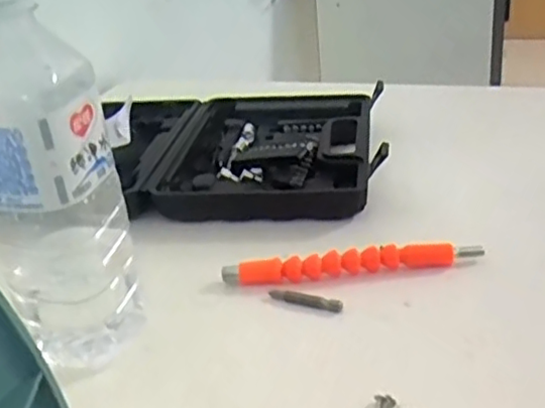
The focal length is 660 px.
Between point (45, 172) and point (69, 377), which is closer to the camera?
point (45, 172)

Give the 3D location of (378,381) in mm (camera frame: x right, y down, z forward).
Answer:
(55, 91, 346)

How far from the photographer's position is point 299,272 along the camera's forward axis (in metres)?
0.429

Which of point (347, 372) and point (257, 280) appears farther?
point (257, 280)

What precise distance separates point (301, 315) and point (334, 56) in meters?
1.126

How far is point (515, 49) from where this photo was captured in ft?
7.702

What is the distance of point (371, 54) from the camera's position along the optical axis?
1.439 m

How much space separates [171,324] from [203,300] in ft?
0.090

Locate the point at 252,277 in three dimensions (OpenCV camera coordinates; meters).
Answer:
(-0.013, 0.047, 0.433)

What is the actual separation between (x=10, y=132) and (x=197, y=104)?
0.359m

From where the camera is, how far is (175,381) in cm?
37.3

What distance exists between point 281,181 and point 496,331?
215mm

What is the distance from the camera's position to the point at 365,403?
13.22 inches

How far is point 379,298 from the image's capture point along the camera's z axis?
41.4 centimetres

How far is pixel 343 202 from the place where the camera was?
48.7 centimetres

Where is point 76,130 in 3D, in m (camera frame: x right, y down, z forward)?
(-0.095, -0.036, 0.324)

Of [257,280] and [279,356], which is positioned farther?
[257,280]

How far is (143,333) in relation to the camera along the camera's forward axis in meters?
0.407

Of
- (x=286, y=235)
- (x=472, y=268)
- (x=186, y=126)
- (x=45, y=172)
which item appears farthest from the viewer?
(x=186, y=126)

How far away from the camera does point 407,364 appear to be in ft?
1.159

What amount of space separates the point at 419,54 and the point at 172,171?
1.003 m

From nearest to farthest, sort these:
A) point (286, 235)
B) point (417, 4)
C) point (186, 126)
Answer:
point (286, 235), point (186, 126), point (417, 4)

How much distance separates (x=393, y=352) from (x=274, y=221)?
0.166 metres
